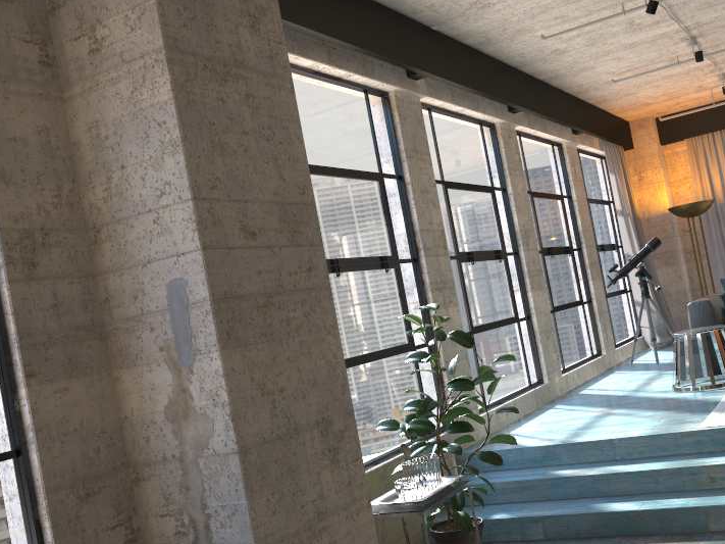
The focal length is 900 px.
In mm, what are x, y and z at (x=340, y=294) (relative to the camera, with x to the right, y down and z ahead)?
(-140, 141, 5645)

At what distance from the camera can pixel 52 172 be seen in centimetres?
370

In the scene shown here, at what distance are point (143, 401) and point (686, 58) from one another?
800 centimetres

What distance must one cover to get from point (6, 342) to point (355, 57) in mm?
3484

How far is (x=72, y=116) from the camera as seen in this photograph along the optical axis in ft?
12.5

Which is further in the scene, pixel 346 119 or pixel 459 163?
pixel 459 163

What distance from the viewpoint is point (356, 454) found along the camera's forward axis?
4223 millimetres

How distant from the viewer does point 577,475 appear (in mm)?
5705

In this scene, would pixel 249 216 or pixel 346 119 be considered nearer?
pixel 249 216

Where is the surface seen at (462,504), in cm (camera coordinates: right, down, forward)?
(56, 130, 503)

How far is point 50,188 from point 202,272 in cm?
74

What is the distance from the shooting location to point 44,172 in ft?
12.0

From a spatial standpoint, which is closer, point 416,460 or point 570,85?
point 416,460

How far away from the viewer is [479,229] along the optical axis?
794cm

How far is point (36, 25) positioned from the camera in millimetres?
3785

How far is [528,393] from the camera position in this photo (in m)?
8.03

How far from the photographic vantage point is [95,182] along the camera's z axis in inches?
149

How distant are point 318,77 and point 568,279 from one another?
197 inches

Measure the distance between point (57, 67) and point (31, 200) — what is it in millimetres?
634

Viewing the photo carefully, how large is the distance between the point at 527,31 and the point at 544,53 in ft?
2.88

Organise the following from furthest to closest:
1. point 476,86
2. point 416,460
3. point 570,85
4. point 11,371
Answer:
1. point 570,85
2. point 476,86
3. point 416,460
4. point 11,371

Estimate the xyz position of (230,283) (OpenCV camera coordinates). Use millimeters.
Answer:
(-529, 46, 3644)

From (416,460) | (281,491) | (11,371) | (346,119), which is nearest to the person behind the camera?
(11,371)
